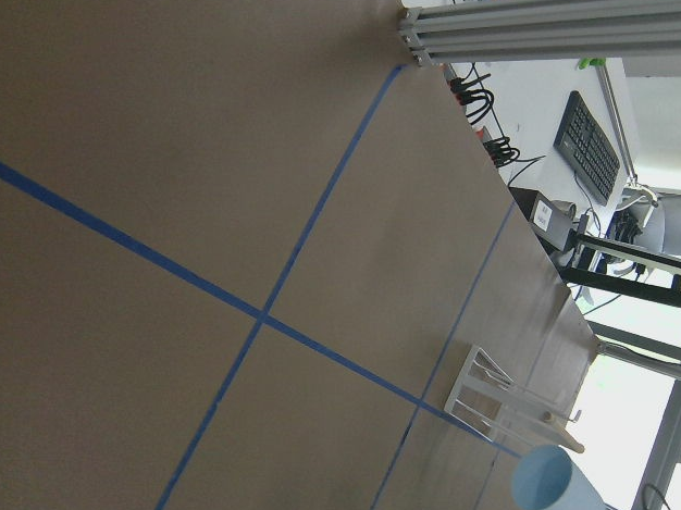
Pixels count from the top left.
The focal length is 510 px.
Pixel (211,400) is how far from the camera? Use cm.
53.6cm

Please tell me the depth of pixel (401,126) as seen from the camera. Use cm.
65.3cm

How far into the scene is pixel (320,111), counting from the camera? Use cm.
55.2cm

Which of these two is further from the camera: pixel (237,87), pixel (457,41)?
pixel (457,41)

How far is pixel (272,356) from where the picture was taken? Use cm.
58.4cm

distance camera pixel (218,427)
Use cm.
54.9cm

